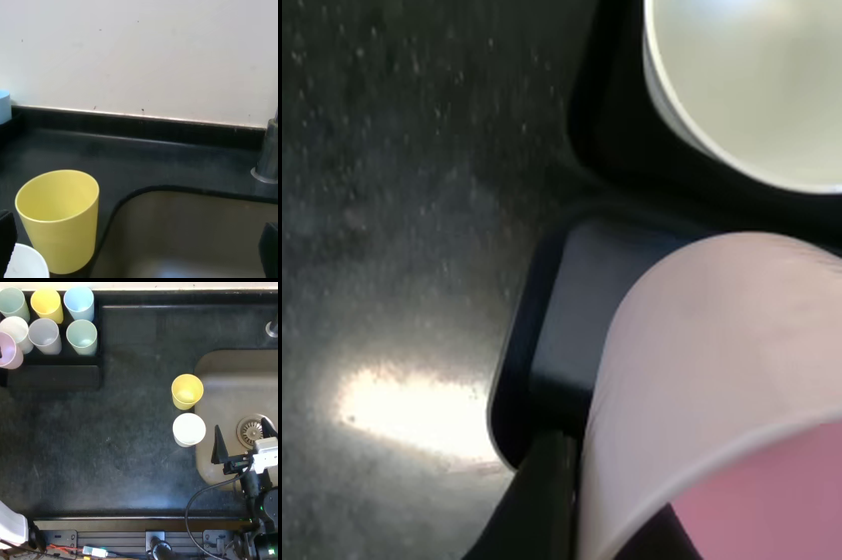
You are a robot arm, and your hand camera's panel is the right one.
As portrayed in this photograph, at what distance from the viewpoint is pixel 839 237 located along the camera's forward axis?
21.1 centimetres

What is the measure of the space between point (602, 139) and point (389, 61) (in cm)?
7.4

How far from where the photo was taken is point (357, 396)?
0.223 metres

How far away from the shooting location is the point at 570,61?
0.684 ft

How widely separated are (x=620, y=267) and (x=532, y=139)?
51 millimetres

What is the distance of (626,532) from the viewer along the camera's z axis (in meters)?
0.065

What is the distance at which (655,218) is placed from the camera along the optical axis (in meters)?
0.206

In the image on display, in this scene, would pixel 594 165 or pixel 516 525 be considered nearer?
pixel 516 525

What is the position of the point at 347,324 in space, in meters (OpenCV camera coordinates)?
(-0.073, 0.015, 0.220)

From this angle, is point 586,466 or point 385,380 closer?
point 586,466

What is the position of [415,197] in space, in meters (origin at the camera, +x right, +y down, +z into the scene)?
(-0.049, -0.027, 0.215)

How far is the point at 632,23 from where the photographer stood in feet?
0.677

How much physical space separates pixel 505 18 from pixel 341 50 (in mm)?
54

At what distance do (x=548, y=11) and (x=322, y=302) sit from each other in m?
0.121

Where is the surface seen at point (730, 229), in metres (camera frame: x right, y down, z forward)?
(0.053, -0.016, 0.208)

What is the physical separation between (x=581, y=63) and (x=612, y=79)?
0.036 feet

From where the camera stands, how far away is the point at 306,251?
0.217m

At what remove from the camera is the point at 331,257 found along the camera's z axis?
217 millimetres

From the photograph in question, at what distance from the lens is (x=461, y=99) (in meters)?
0.210

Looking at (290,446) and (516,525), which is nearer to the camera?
(516,525)

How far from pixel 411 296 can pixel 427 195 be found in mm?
34
